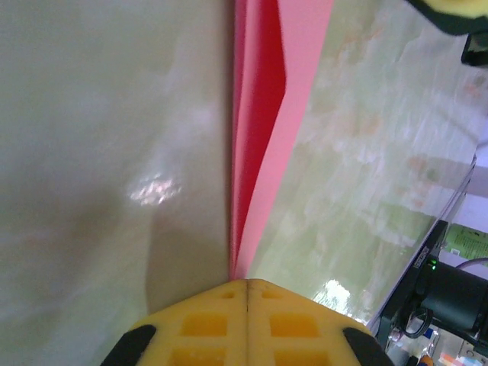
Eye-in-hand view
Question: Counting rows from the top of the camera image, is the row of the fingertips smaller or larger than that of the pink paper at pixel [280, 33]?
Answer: The row number is larger for the fingertips.

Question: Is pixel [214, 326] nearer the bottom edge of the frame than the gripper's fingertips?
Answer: Yes.

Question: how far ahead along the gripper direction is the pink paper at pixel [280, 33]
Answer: 1.1 centimetres or so.

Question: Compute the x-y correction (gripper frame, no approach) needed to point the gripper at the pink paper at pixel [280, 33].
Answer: It's 0.7 centimetres right and 6.9 centimetres up.

